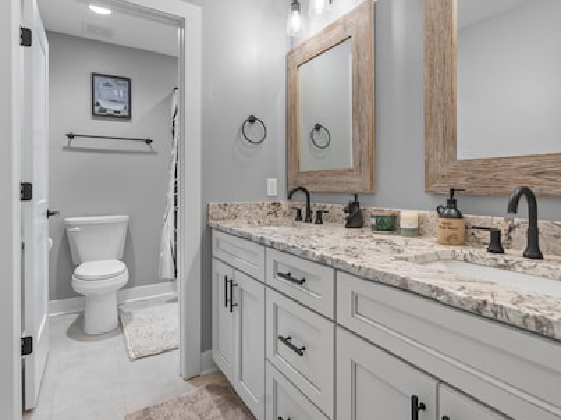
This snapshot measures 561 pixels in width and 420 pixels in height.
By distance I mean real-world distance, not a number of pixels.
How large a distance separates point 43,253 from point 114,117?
147cm

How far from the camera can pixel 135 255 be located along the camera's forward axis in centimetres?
335

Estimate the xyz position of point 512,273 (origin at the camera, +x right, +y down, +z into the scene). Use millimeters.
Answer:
(667, 177, 928)

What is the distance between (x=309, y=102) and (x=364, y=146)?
0.58m

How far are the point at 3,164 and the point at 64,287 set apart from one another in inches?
73.6

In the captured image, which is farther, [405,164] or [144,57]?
[144,57]

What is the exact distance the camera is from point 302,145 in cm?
213

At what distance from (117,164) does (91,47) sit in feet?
3.41

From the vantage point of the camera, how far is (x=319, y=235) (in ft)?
4.81

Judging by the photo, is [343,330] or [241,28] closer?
[343,330]

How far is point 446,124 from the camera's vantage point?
125 centimetres

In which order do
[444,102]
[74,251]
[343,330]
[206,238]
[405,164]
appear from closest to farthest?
1. [343,330]
2. [444,102]
3. [405,164]
4. [206,238]
5. [74,251]

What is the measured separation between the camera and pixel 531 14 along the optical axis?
0.98 m

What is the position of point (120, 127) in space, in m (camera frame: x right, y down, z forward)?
(-1.42, -0.78, 3.24)

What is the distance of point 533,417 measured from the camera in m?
0.55

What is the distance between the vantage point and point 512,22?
103 cm

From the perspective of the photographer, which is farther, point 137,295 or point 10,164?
point 137,295

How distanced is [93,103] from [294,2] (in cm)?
203

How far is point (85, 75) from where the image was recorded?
3087 millimetres

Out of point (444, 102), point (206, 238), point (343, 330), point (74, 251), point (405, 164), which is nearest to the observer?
point (343, 330)

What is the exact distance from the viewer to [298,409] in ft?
4.10

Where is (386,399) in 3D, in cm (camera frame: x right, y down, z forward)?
(27, 46, 87)

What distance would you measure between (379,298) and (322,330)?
0.98ft
